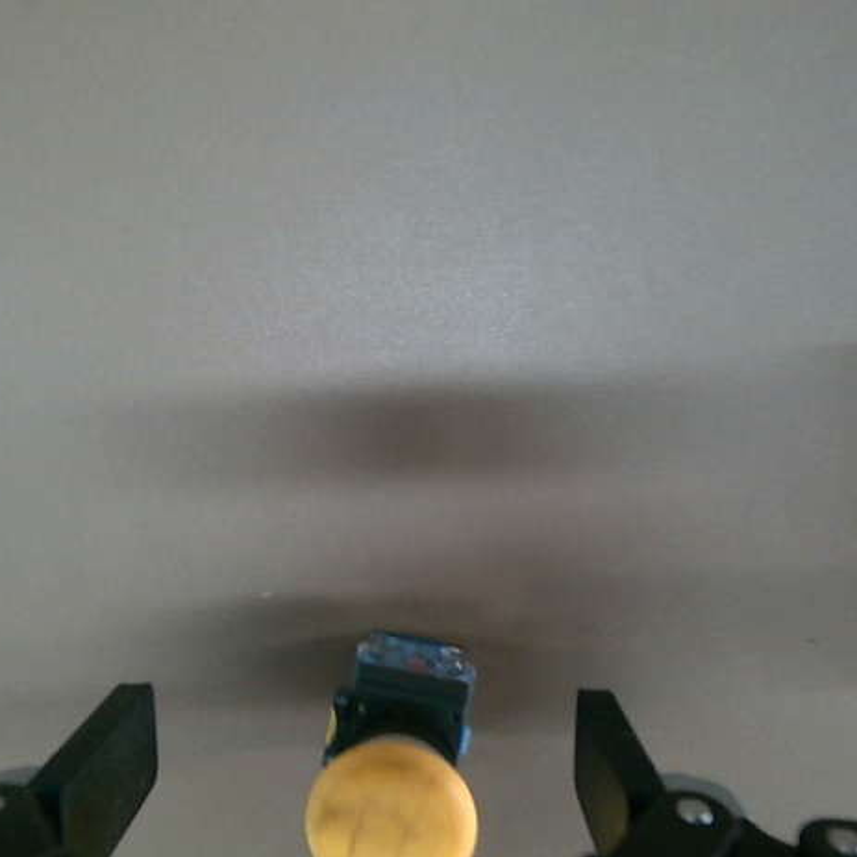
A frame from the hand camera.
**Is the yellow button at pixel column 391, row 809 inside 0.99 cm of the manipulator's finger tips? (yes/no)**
No.

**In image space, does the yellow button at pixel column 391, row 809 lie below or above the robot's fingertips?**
Below.

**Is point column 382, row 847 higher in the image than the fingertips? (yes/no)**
No.

